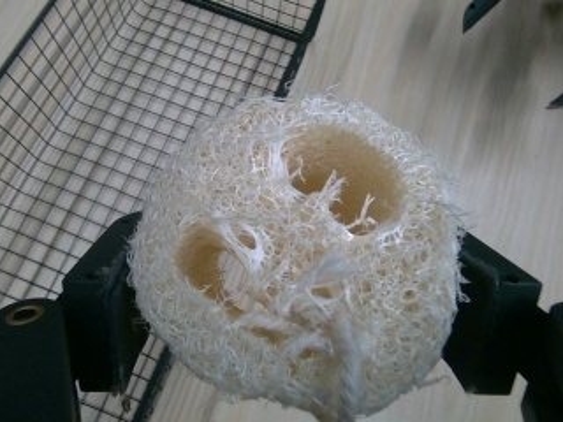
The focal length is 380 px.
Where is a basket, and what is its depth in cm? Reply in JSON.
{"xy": [125, 67], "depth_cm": 29.6}
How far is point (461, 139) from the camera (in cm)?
29.3
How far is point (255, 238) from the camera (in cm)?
6.6
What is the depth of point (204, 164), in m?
0.072
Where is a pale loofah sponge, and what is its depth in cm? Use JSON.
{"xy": [294, 262], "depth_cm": 6.6}
